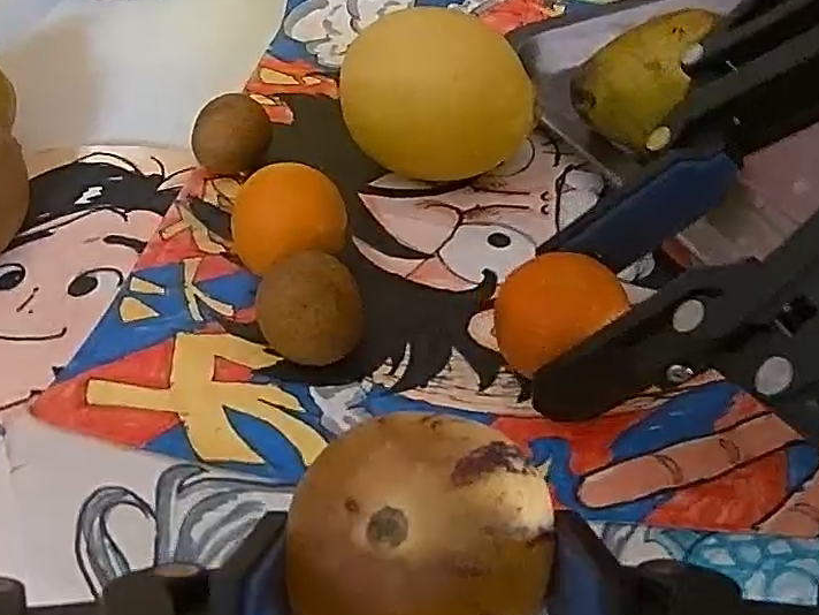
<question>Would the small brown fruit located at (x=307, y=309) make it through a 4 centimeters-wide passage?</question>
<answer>Yes</answer>
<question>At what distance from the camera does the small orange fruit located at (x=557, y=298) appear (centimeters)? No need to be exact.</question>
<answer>Approximately 20 centimeters</answer>
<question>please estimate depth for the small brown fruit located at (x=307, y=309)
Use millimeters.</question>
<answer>Approximately 209 millimeters</answer>
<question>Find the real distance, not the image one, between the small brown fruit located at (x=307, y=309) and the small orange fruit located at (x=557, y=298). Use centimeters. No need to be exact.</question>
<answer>Approximately 6 centimeters</answer>
